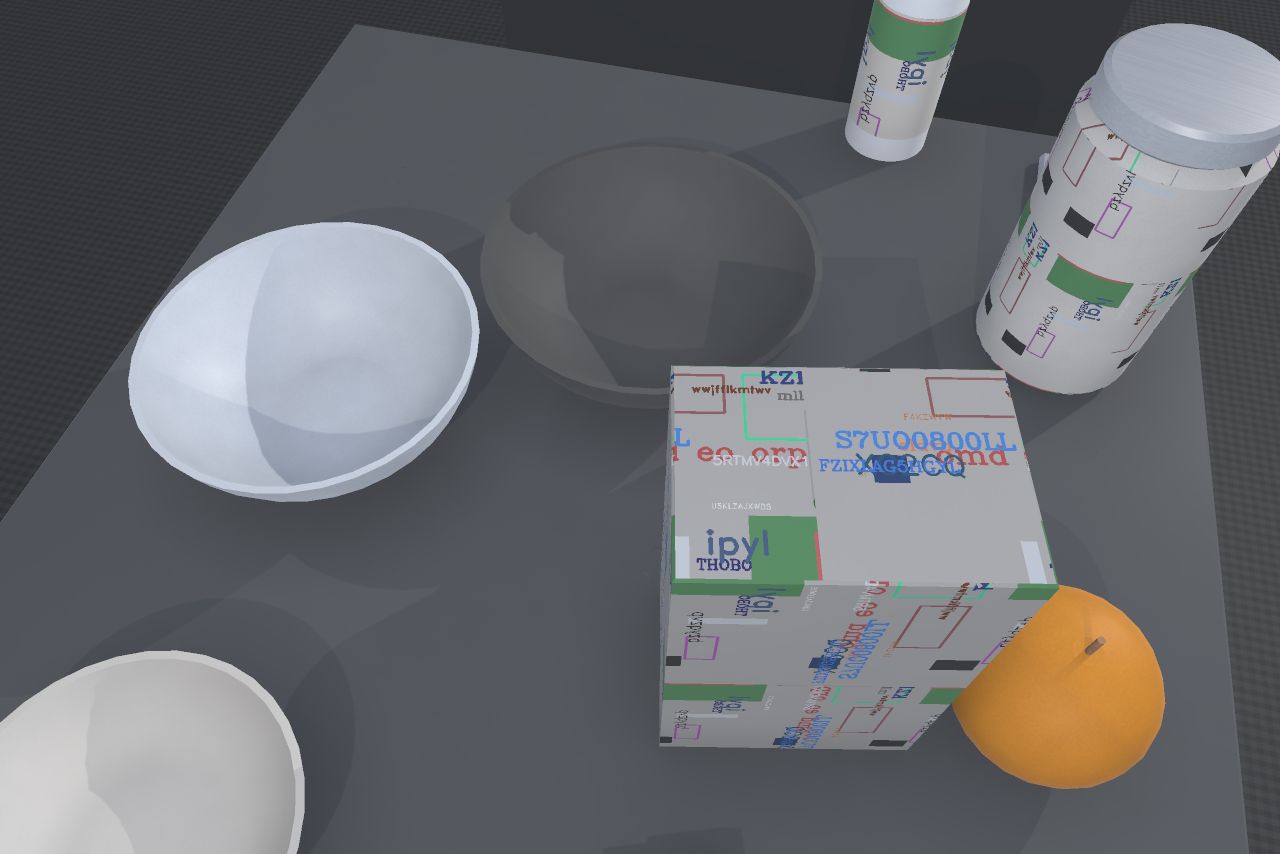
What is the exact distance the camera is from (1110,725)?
290 mm

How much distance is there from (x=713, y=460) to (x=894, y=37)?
0.32 meters

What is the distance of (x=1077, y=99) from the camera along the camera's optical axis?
1.143ft

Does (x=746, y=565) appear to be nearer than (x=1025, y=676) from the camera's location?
Yes

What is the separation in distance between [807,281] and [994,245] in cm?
13.6

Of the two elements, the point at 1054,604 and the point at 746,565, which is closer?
the point at 746,565

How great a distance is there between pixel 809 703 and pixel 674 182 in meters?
0.27

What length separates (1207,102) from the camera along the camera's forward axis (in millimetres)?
317

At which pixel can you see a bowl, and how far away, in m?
(305, 361), 0.435 m

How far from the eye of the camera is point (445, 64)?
1.860 feet

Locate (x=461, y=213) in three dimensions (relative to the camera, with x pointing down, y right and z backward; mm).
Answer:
(-114, -96, -496)

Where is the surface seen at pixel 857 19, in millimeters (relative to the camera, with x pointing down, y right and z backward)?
(-344, 184, -782)

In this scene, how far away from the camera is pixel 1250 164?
32.3 centimetres

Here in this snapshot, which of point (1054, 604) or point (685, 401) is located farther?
point (1054, 604)

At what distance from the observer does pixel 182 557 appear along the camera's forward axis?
0.39m

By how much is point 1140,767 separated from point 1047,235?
0.675 feet

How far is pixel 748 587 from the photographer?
22.0 centimetres

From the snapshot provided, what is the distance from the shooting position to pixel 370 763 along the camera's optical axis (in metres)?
0.34
